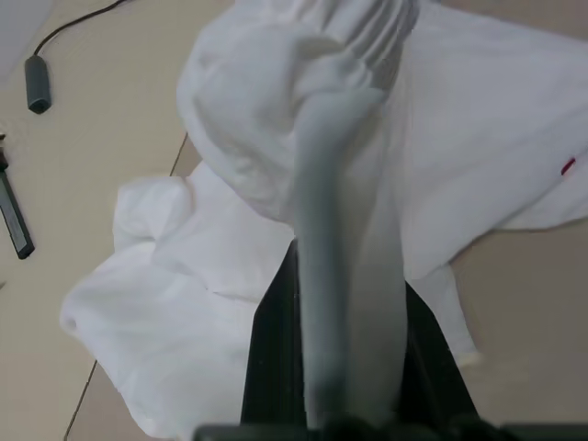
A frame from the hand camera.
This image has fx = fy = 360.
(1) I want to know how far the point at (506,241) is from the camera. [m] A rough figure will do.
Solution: About 0.20 m.
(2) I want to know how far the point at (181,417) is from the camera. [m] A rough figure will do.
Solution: About 0.21 m.
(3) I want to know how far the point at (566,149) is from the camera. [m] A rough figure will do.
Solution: About 0.21 m.
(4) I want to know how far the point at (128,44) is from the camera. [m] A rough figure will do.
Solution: About 0.46 m.
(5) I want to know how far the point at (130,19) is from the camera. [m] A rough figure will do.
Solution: About 0.49 m.
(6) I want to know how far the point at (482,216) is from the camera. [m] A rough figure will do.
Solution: About 0.21 m.
